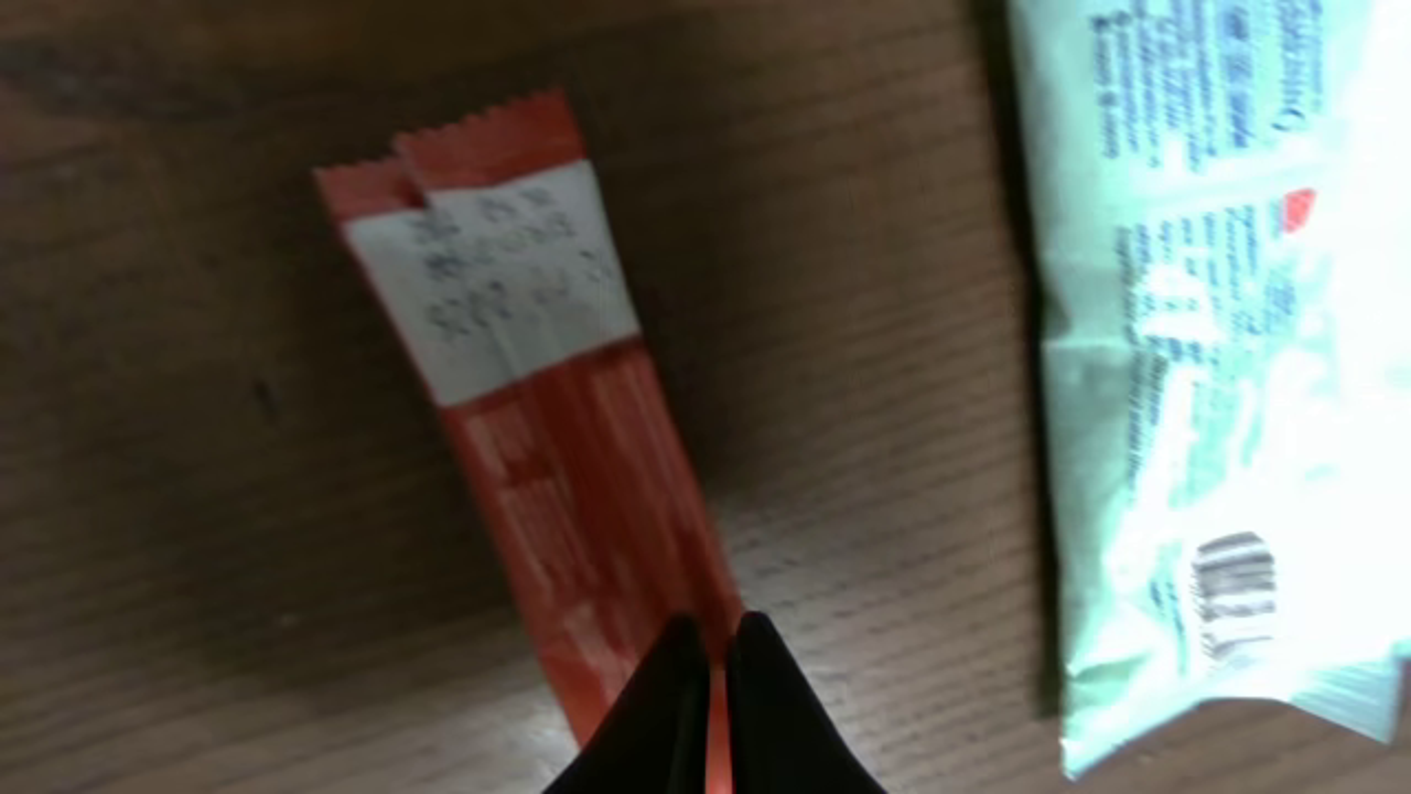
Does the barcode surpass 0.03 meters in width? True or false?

False

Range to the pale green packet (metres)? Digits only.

0.087

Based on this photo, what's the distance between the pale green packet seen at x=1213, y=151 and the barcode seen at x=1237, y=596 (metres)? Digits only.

0.066

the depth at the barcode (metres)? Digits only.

0.108

